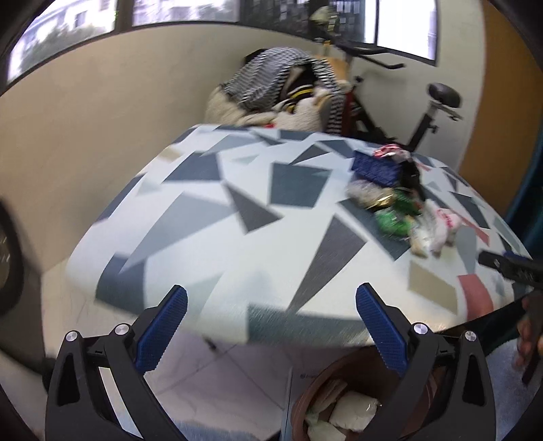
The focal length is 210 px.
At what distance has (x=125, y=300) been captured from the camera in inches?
6.66

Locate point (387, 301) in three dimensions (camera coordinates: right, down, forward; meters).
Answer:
(0.120, 0.077, 0.179)

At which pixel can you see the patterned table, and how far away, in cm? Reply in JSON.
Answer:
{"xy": [203, 210], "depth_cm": 27.4}

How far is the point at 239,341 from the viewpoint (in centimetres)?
15.9

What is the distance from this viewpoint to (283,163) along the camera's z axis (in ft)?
1.306

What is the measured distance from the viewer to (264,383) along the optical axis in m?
0.485

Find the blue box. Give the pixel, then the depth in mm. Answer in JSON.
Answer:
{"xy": [373, 167], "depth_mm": 306}

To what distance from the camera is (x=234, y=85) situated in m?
0.789

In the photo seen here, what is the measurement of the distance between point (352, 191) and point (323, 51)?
158.2 cm

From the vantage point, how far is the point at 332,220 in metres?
0.272

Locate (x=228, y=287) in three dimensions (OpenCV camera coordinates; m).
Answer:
(-0.039, 0.058, 0.190)

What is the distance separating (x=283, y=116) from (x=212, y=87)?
49.3 cm

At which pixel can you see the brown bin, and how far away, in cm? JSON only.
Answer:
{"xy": [305, 400], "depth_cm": 21.5}

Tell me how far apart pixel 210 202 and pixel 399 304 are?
0.891 ft

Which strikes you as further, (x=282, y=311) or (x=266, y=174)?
(x=266, y=174)

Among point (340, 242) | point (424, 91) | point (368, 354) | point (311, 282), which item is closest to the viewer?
point (311, 282)

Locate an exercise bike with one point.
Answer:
(434,112)

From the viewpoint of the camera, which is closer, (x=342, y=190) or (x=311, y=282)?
(x=311, y=282)

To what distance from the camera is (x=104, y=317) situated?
566 mm

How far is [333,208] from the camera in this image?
291 mm

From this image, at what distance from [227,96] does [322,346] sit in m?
0.991
